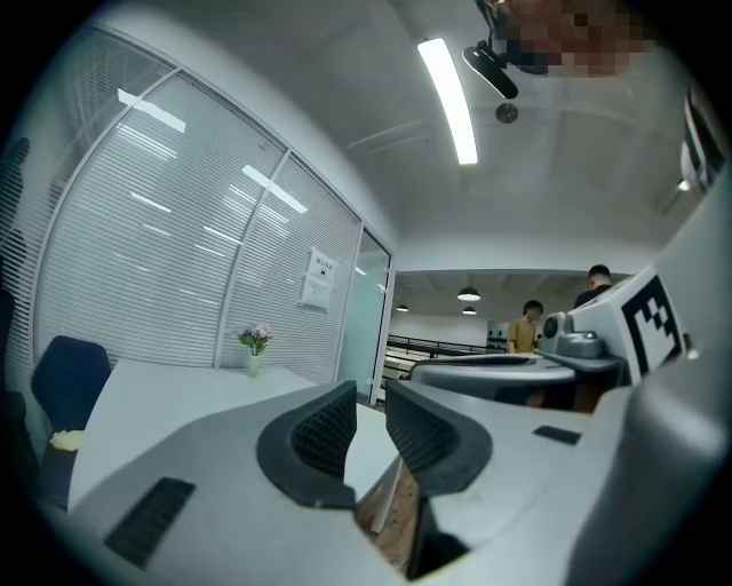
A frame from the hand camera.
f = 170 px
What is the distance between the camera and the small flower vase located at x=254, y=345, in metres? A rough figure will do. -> 0.8 m
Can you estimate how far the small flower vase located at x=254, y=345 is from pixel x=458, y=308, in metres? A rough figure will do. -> 4.5 m
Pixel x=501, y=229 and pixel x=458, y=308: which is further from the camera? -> pixel x=458, y=308
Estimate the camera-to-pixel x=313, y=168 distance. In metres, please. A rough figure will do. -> 1.3 m
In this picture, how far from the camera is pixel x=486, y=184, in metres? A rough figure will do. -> 2.2 m
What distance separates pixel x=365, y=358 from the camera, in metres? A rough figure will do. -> 2.2 m
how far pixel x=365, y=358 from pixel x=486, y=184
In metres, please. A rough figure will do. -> 3.4 m
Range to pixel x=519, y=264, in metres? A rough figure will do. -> 1.8 m
